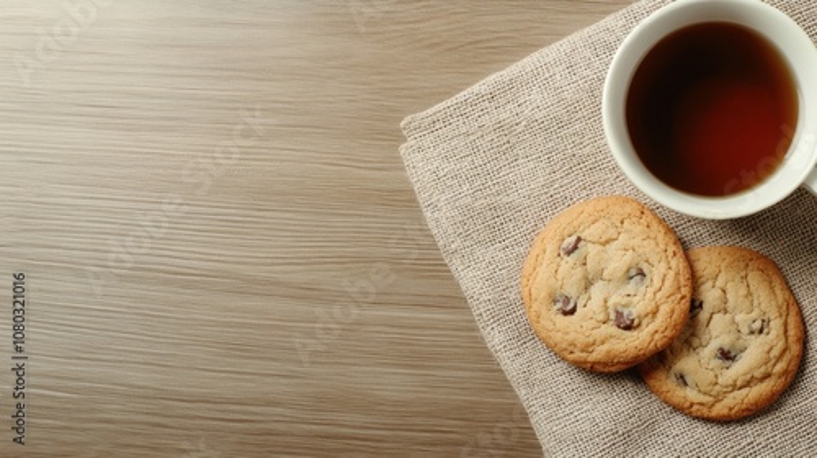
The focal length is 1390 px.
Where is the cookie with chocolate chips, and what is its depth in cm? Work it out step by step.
Position in the image: (607, 285)
Edges: (597, 370), (616, 197)
Size in the image = √((616 - 597)² + (370 - 197)²) = 174 px
Real size ≈ 7.3 cm
Distance from the camera = focal length × real size / size in the image = 1390 × 7.3 / 174 = 58.3 cm
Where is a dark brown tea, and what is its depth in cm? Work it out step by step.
Position in the image: (713, 110)
Edges: (670, 185), (757, 33)
Size in the image = √((757 - 670)² + (185 - 33)²) = 175 px
Real size ≈ 7.1 cm
Distance from the camera = focal length × real size / size in the image = 1390 × 7.1 / 175 = 56.4 cm
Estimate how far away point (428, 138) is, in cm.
60.5
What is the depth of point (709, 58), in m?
0.564
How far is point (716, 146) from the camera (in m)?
0.565
